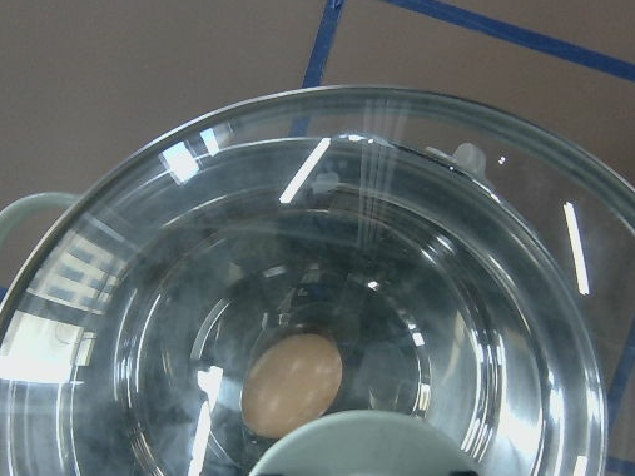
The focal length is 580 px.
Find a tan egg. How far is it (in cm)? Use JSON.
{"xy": [291, 385], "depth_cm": 27.1}
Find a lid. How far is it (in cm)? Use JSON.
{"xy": [306, 256], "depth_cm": 24.8}
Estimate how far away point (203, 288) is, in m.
0.237
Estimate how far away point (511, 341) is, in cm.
24.6
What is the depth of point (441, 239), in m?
0.232
